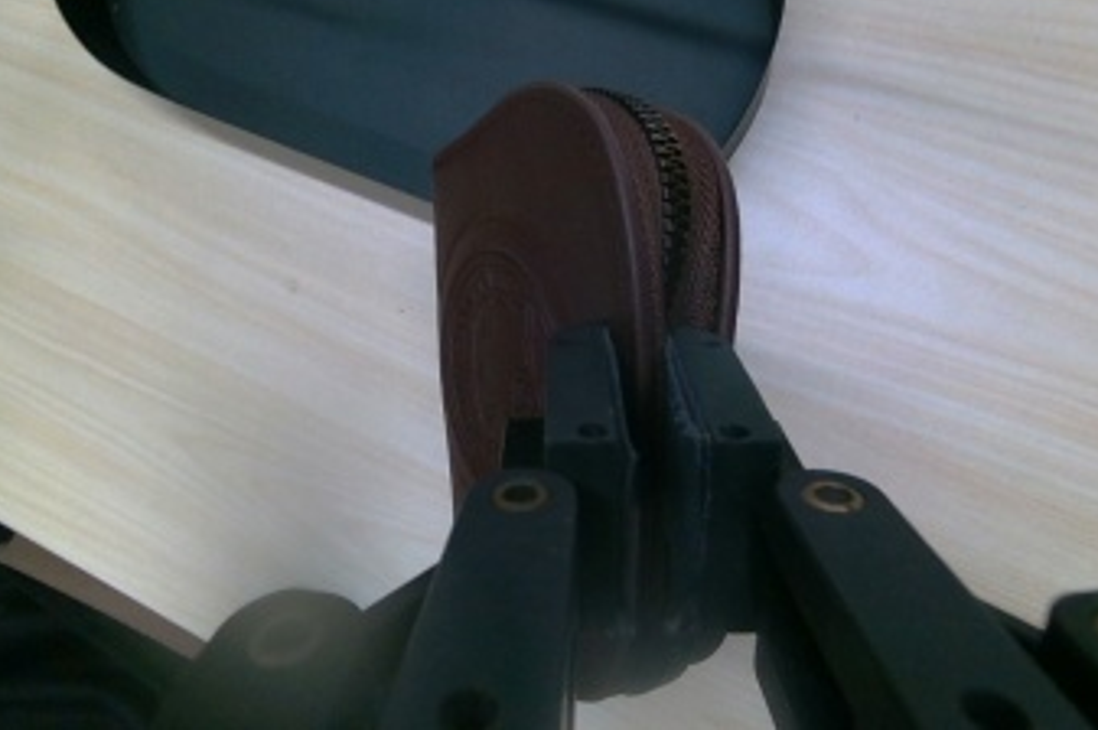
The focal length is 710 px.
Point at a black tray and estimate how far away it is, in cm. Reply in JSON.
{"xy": [346, 50], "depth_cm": 28.3}
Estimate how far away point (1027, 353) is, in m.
0.239
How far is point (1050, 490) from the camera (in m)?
0.237
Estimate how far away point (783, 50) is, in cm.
25.4
